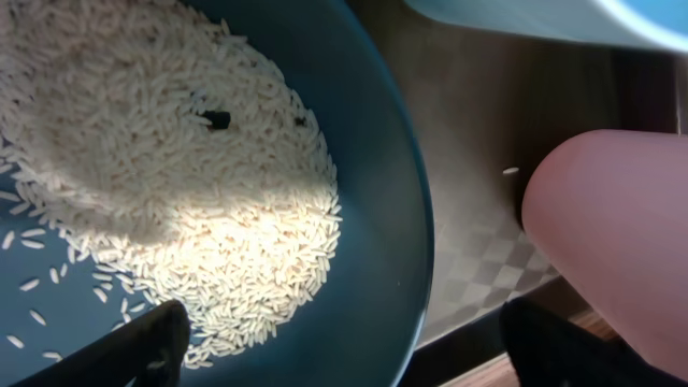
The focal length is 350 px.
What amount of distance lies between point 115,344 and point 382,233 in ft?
0.241

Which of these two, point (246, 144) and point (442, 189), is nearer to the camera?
point (246, 144)

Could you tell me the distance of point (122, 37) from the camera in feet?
0.331

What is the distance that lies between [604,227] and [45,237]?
18.0 centimetres

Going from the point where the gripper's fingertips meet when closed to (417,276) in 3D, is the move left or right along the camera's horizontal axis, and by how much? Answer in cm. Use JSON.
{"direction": "right", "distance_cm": 2.1}

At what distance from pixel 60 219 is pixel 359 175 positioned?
102 mm

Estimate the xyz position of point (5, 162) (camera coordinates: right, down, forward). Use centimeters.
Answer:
(-10.6, -1.0, 10.8)

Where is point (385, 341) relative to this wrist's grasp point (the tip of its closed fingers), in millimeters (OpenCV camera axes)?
(13, 13, 16)

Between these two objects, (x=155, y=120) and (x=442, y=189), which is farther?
(x=442, y=189)

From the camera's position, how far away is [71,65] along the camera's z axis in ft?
0.330

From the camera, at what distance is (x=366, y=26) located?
0.369 ft

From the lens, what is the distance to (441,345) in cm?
16.8

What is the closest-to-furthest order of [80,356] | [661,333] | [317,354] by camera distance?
[80,356] < [661,333] < [317,354]

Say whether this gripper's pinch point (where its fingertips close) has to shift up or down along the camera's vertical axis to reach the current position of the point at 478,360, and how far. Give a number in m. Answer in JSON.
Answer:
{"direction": "down", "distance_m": 0.045}

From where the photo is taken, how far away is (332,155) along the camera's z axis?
0.387 feet

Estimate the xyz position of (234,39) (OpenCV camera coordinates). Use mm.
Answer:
(-34, -47, 105)

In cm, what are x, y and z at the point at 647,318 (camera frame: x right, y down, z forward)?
(7.8, 3.2, 8.9)

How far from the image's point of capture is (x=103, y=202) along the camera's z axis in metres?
0.116

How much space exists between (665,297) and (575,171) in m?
0.049

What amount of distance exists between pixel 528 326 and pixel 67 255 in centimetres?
14.7

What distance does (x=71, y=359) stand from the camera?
0.205 ft

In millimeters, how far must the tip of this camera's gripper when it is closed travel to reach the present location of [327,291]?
40

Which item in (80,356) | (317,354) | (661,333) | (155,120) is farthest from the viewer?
(317,354)

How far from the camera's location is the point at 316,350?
0.134 metres

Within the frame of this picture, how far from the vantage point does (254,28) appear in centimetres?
10.1

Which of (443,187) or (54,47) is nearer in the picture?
(54,47)

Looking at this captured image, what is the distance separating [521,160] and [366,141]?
0.077 meters
